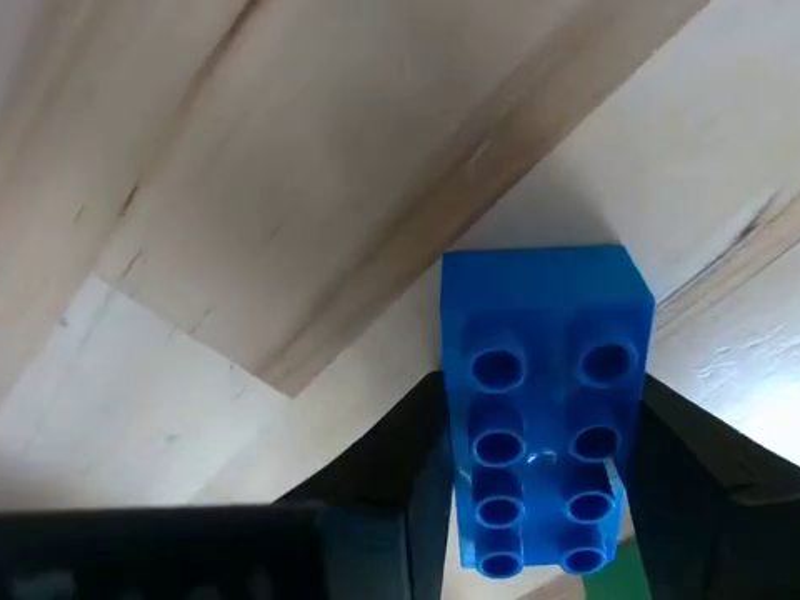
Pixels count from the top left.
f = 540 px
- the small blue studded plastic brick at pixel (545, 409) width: 0.030m
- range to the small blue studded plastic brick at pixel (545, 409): 0.082m
